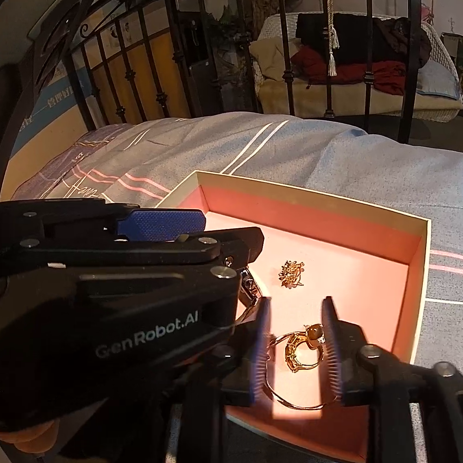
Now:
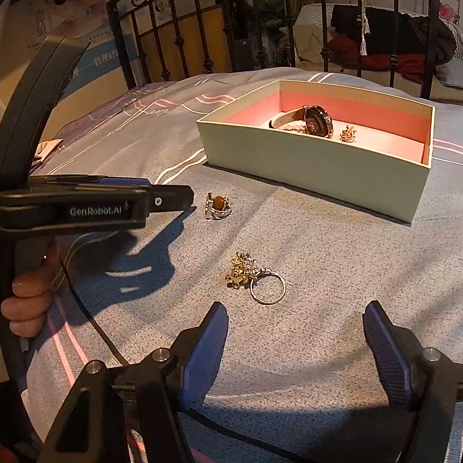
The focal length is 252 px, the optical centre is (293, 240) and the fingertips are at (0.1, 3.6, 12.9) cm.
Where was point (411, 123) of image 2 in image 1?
[394, 241]
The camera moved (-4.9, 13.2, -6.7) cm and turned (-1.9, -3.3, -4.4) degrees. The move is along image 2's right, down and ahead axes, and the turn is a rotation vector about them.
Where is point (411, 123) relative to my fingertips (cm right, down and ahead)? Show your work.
Same point in image 1: (394, 241)
Lens distortion: too large to triangulate
Depth by eye ~ 23.9 cm
Right of the camera ~ 13.3 cm
Down from the camera ~ -13.1 cm
Offset = (right, down, depth) - fingertips = (13.3, -13.1, 23.9) - (0.1, 3.6, 12.9) = (13.2, -16.7, 11.0) cm
Between the fingers? no
